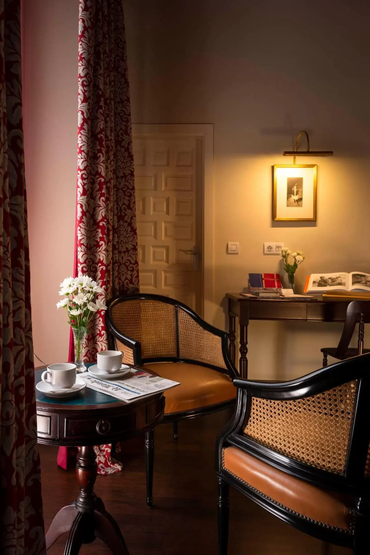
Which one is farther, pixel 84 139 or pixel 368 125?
pixel 368 125

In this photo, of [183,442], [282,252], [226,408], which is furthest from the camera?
[282,252]

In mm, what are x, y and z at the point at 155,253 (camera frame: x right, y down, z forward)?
(-270, -214, 3822)

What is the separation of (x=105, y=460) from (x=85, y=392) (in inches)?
37.9

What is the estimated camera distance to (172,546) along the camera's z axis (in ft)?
5.75

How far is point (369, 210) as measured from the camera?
12.4 feet

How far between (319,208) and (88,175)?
2218 millimetres

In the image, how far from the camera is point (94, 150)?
252cm

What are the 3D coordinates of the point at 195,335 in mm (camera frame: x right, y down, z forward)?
(66, 374, 2697)

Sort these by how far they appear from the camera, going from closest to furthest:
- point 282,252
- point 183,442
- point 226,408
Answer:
point 226,408, point 183,442, point 282,252

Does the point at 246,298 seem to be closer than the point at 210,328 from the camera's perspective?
No

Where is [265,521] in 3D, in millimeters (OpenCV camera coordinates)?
(371, 1126, 1941)

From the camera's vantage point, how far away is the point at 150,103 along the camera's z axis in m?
3.72

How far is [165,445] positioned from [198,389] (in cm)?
82

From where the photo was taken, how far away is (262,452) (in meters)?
1.38

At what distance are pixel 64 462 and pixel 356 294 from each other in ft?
7.80

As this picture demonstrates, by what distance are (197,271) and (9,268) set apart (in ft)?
9.92

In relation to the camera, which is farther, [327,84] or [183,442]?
[327,84]

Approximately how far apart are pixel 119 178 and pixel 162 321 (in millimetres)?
1064

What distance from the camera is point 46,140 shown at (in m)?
2.83

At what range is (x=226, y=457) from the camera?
1.49 metres

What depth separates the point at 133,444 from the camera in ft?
9.17

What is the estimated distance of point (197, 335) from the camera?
2685 mm
